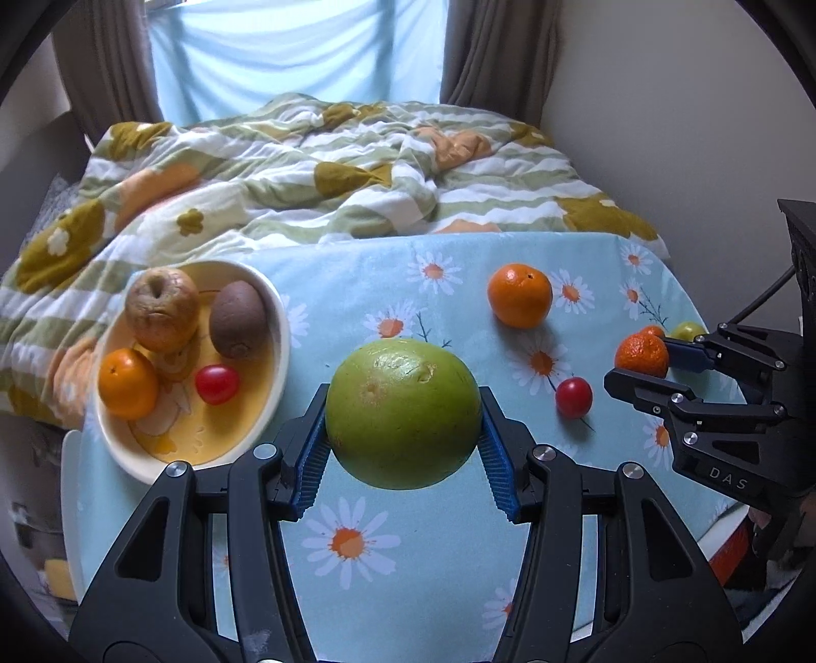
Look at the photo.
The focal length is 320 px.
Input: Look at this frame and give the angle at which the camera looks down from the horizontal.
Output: 59 degrees
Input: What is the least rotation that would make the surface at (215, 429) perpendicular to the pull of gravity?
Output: 1 degree
